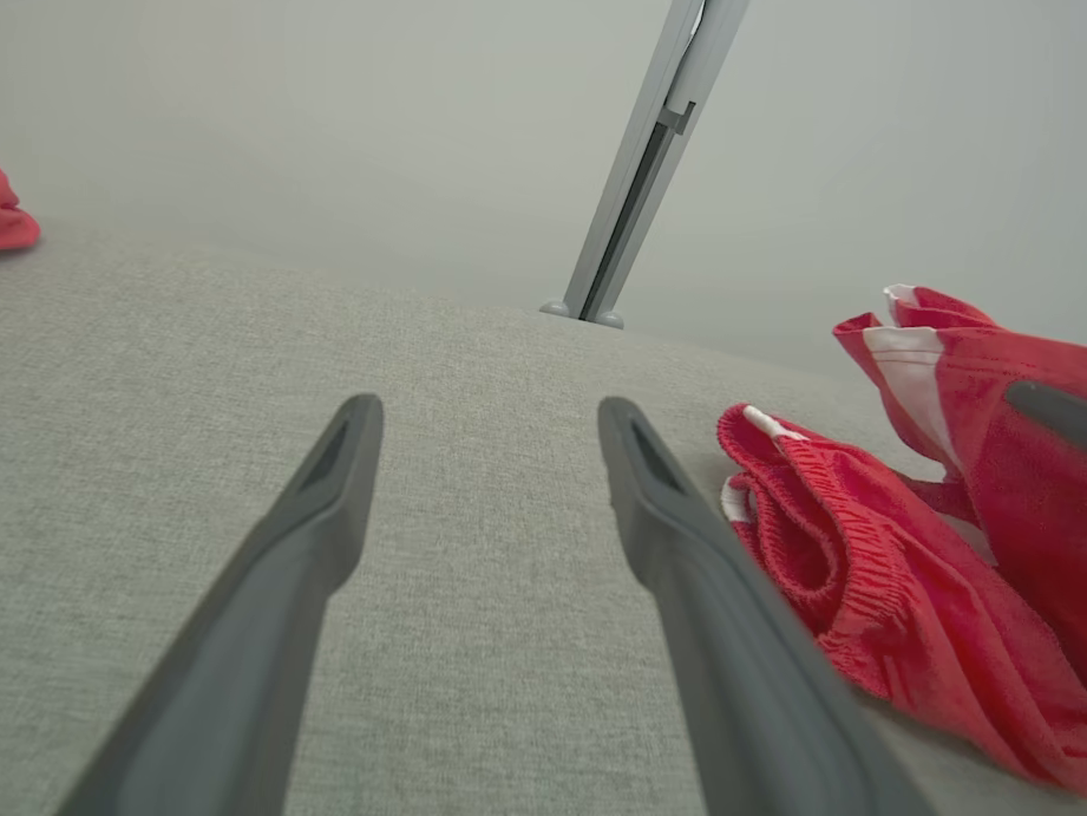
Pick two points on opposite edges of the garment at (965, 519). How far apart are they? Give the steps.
Real size ~ 13.9 cm
Edges: (898, 707), (1031, 337)
Size in the image = sqrt((1031 - 898)**2 + (707 - 337)**2) = 393 px
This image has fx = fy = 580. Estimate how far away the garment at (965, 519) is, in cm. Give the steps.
Distance = focal length * real size / size in the image = 580 * 13.9 / 393 = 20.5 cm
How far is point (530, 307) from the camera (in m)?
0.737
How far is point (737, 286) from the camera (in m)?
0.743
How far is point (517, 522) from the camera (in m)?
0.235
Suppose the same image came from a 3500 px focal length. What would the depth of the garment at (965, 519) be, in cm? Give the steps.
Distance = focal length * real size / size in the image = 3500 * 13.9 / 393 = 123.8 cm
